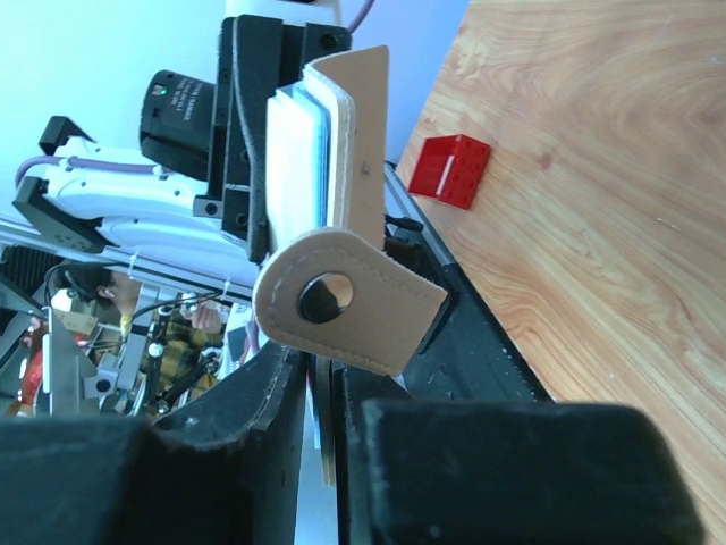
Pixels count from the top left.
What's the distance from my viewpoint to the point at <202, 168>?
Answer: 31.4 centimetres
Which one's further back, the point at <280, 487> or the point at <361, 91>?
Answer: the point at <361, 91>
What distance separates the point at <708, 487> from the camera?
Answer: 20.5 centimetres
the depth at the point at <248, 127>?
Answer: 20.2 centimetres
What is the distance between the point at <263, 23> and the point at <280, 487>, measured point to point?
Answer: 20.0 centimetres
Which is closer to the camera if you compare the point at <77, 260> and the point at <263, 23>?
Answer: the point at <263, 23>
